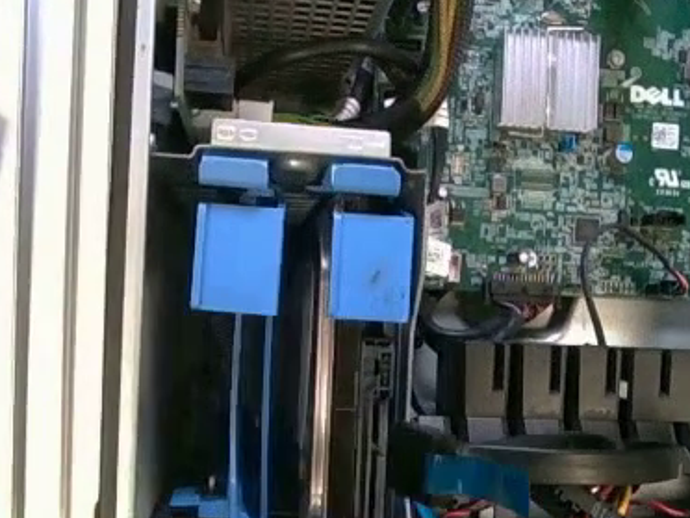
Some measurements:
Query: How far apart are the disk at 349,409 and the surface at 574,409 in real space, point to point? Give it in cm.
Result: 10.4
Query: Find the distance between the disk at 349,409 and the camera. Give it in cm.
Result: 18.9
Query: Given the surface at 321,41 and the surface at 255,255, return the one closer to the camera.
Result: surface at 255,255
